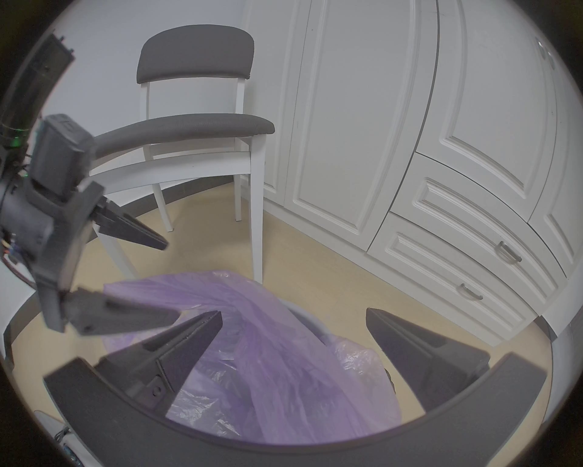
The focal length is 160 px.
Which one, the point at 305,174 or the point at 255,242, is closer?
the point at 255,242

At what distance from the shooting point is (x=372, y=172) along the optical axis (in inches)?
16.03

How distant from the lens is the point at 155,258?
0.480m

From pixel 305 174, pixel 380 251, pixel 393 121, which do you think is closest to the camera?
pixel 393 121

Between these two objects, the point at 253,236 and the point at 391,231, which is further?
the point at 391,231

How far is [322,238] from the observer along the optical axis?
2.142 feet

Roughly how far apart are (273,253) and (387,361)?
1.716ft

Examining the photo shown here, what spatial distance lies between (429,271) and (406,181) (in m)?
0.302

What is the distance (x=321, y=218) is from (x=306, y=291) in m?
0.280

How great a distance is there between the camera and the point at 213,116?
17.9cm

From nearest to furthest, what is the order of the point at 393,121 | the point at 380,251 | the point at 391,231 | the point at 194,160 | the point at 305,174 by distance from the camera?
the point at 194,160 < the point at 393,121 < the point at 391,231 < the point at 380,251 < the point at 305,174

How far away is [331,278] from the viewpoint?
21.11 inches

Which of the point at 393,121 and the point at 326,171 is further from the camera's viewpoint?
the point at 326,171

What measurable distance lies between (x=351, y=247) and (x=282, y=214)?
0.353 meters

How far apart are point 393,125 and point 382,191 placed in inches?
7.37

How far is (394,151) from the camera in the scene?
0.342 metres

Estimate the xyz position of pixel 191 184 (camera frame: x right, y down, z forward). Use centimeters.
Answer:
(-61.7, -31.3, 85.1)

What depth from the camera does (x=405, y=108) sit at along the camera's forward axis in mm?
270

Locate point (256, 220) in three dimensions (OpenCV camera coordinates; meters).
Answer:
(-0.074, -0.029, 0.329)

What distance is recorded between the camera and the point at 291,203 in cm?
66.5

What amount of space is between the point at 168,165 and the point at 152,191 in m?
0.759

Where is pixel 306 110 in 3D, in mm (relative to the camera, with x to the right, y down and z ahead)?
(50, -409, 437)

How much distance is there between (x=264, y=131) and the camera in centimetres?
21.3
